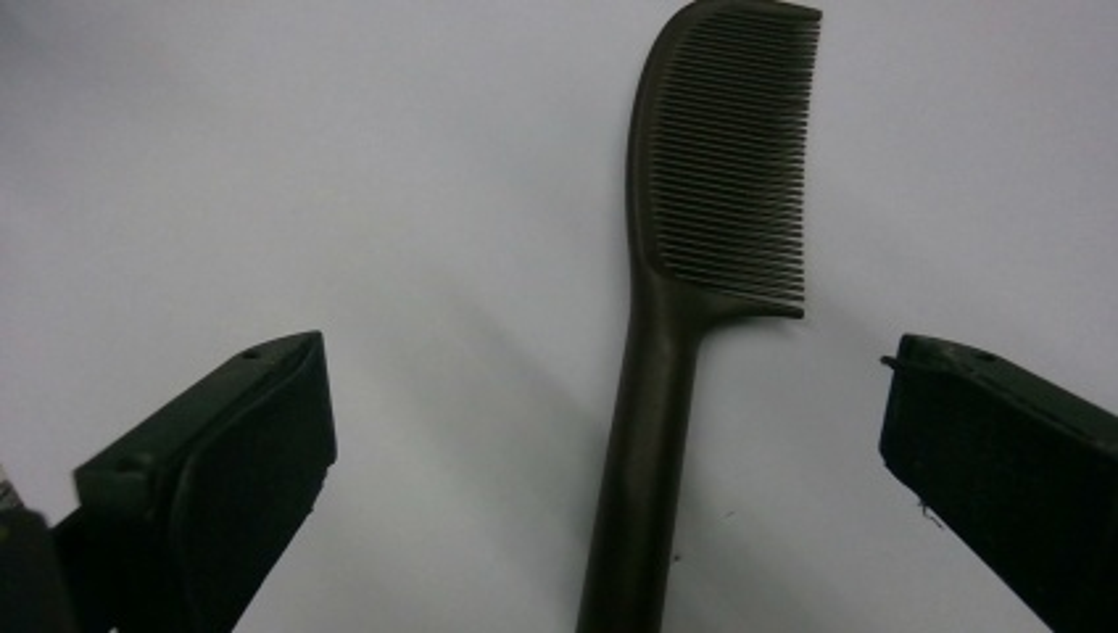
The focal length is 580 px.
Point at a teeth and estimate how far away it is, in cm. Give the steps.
Location: (729, 114)
Edge pixels: (650, 152), (802, 159)
Size in pixels = √((802 − 650)² + (159 − 152)²) = 152 px
True size ≈ 4.5 cm
Distance from the camera = focal length × true size / size in pixels = 580 × 4.5 / 152 = 17.2 cm
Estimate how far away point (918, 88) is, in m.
0.170
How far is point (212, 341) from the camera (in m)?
0.170
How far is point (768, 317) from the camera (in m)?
0.156
